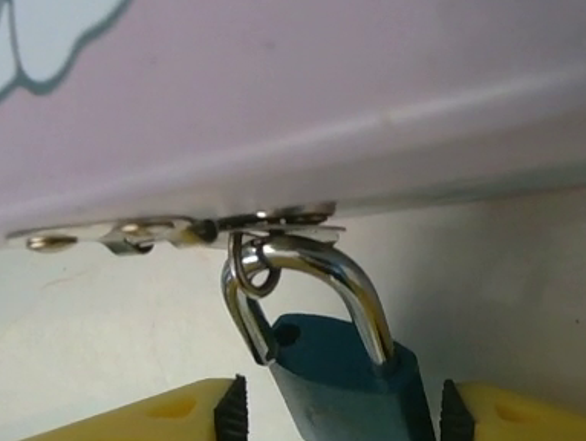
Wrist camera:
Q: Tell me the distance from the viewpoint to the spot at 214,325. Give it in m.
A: 0.144
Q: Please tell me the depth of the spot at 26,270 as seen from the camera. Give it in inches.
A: 8.2
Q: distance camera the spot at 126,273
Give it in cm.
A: 16.8
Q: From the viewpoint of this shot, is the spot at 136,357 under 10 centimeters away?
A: no
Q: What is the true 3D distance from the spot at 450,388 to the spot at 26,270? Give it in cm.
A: 16.5
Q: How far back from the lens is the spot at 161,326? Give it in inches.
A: 6.2
